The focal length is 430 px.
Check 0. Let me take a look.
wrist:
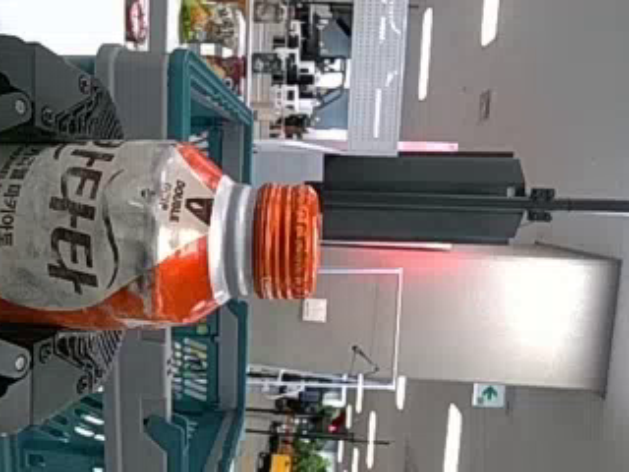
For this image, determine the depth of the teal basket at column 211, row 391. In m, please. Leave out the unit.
0.61

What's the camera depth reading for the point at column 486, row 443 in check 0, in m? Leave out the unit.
3.63

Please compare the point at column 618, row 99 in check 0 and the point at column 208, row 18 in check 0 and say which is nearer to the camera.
point at column 208, row 18 in check 0

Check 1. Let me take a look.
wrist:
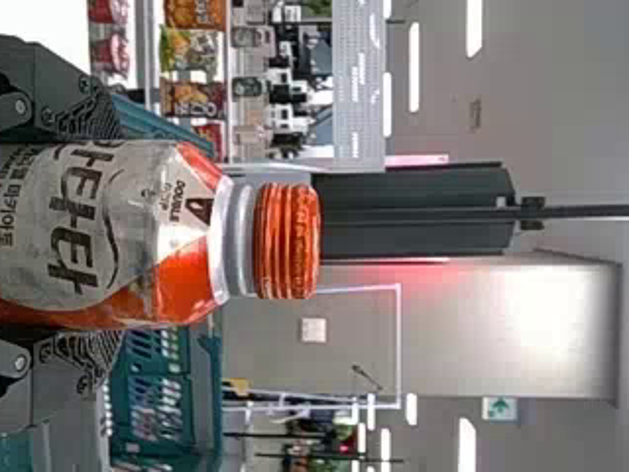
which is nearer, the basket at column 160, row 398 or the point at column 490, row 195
basket at column 160, row 398

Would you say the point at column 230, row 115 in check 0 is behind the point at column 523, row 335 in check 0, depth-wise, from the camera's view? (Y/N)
N

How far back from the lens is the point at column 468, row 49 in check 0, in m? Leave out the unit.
4.55

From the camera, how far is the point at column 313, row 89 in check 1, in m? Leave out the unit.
6.41

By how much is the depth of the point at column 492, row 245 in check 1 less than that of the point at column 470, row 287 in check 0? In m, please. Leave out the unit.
0.72

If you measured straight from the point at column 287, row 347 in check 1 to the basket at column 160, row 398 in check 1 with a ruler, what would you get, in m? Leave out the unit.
1.78

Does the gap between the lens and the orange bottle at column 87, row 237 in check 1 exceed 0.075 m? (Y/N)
Y

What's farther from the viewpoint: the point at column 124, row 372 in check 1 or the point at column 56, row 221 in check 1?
point at column 124, row 372 in check 1

